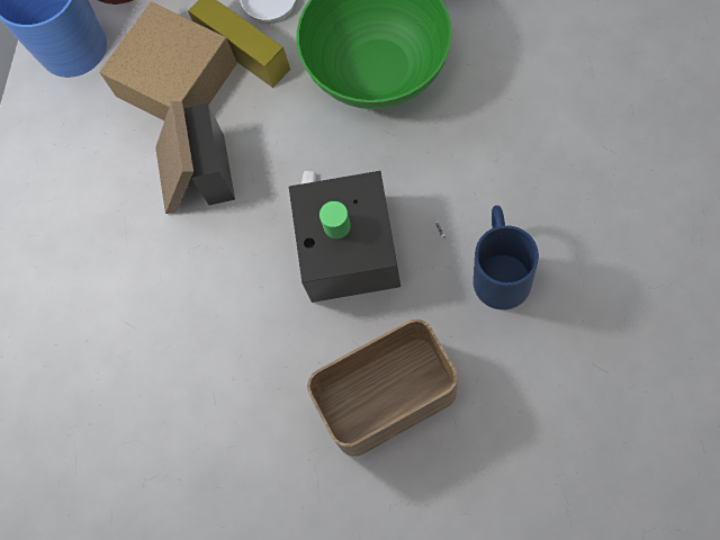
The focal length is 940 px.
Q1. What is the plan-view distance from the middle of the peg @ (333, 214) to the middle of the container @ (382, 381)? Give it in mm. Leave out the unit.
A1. 175

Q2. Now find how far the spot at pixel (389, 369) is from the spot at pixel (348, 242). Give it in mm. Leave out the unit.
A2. 145

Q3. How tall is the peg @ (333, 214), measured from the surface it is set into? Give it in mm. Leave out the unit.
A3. 34

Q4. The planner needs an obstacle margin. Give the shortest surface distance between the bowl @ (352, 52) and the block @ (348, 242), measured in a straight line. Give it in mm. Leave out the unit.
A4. 82

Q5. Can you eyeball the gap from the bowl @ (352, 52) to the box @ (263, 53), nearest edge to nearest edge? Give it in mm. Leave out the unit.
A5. 22

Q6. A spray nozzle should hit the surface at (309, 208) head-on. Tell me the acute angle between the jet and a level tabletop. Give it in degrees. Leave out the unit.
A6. 90

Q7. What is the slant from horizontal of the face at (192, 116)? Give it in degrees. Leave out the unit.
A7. 0

